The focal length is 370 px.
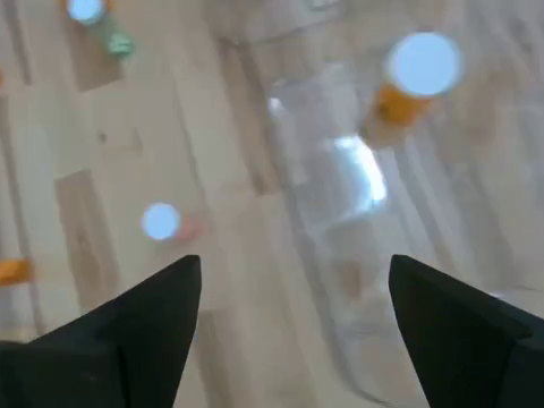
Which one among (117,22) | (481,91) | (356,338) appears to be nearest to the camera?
(356,338)

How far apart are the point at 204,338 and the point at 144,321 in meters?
0.256

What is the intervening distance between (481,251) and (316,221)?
0.436 ft

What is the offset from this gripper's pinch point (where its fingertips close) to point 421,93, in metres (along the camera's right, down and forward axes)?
(0.092, -0.092, 0.137)

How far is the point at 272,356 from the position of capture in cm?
30.0

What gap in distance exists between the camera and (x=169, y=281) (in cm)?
8.6

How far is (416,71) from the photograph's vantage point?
0.811 feet

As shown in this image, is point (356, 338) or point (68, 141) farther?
point (68, 141)

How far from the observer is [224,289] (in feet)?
1.015

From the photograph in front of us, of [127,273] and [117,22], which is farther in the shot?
[117,22]

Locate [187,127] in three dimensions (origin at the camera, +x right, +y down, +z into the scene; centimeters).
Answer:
(-7.7, -6.9, 33.1)

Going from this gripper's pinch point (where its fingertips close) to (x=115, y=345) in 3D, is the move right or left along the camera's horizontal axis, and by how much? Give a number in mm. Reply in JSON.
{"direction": "left", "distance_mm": 31}

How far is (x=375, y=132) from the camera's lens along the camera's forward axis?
1.051 feet

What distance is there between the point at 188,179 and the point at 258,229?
3.02 inches

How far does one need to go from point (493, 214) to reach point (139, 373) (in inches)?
12.43

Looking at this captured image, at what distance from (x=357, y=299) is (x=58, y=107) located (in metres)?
0.324

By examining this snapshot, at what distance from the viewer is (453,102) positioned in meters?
0.320

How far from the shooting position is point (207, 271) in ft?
1.024

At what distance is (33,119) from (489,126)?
1.348 ft

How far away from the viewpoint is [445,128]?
0.318 m

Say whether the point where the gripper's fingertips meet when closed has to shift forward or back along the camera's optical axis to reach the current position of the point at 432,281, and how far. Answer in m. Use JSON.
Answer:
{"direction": "back", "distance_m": 0.026}

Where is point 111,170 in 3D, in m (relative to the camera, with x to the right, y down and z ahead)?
(-0.147, -0.031, 0.328)

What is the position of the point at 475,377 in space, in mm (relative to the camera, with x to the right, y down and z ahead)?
(38, 32, 69)

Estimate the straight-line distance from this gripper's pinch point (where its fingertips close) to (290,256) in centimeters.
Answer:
20.2

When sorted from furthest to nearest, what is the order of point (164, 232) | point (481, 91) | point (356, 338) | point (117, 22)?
point (117, 22)
point (481, 91)
point (356, 338)
point (164, 232)

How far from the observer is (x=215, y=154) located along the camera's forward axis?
0.326 metres
